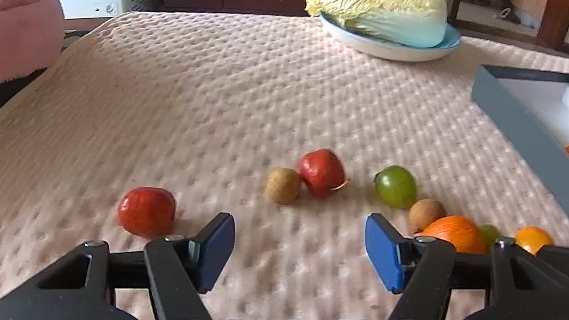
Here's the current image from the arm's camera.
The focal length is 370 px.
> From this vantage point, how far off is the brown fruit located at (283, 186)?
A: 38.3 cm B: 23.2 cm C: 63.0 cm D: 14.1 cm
B
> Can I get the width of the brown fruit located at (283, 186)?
2.3 cm
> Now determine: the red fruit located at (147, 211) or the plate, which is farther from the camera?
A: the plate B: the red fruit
A
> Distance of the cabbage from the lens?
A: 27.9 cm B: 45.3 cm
B
